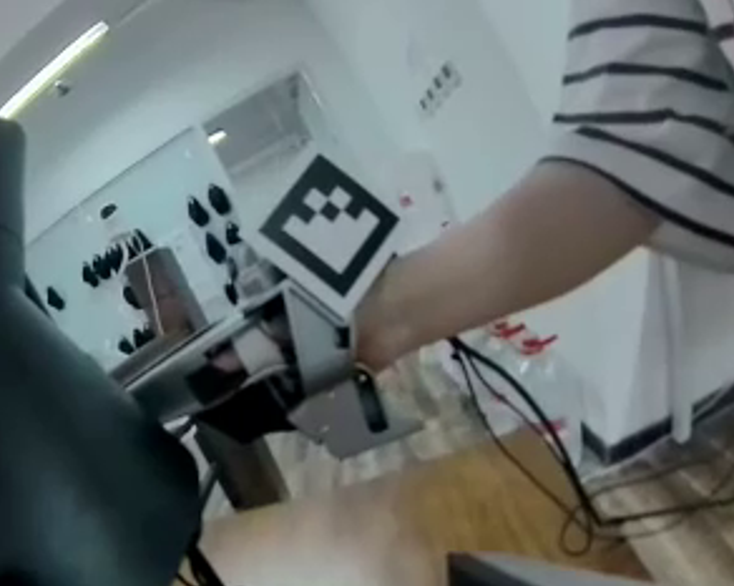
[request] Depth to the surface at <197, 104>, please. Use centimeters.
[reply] 294 cm.
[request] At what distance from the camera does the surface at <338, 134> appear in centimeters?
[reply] That's 309 cm.
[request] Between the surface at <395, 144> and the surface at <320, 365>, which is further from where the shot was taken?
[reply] The farther one is the surface at <395, 144>.
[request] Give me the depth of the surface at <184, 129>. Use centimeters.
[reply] It's roughly 295 cm from the lens.
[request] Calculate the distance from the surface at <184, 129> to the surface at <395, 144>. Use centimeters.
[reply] approx 170 cm
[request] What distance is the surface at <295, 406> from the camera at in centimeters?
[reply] The depth is 21 cm.
